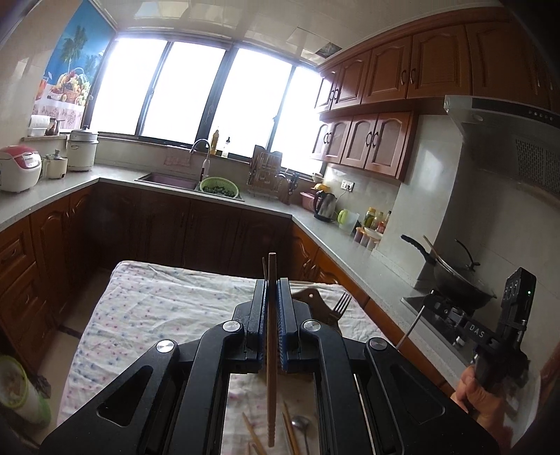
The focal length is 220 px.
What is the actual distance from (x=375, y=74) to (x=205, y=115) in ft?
5.001

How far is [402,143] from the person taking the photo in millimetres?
965

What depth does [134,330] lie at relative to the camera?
34.6cm

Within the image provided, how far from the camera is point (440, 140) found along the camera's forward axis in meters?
0.759

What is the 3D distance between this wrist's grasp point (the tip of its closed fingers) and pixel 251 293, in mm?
504

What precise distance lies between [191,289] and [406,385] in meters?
0.572

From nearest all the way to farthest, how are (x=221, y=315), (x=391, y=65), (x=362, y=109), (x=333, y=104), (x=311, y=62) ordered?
(x=221, y=315), (x=391, y=65), (x=362, y=109), (x=333, y=104), (x=311, y=62)

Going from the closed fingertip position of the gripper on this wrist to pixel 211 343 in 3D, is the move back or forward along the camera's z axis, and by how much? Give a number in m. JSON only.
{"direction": "back", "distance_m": 0.066}

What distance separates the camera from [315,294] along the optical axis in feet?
1.231

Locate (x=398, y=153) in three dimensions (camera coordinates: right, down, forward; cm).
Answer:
(71.6, -42.5, 99.0)

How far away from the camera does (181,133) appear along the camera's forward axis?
182.7 centimetres

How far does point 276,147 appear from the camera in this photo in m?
2.108

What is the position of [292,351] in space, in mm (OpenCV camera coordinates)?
(8, 43, 68)

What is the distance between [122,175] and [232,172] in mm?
956

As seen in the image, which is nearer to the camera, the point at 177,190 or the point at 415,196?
the point at 415,196

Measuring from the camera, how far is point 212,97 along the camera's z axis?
5.780 ft

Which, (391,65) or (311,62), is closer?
(391,65)

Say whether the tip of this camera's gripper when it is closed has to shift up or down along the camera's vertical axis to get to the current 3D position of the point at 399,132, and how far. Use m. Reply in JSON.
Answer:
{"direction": "up", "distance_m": 0.600}

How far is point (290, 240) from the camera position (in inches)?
59.25

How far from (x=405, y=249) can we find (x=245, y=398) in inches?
39.18

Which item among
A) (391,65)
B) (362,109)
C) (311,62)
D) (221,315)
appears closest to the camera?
(221,315)

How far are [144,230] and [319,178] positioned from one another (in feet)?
5.618

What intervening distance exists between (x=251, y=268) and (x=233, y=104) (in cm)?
155.8

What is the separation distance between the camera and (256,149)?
5.835 feet

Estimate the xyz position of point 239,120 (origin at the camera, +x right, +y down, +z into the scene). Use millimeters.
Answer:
(-291, -1072, 1922)

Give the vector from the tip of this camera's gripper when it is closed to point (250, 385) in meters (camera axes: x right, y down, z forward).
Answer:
(-0.034, 0.252, 0.193)

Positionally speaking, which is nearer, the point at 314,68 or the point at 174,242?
the point at 174,242
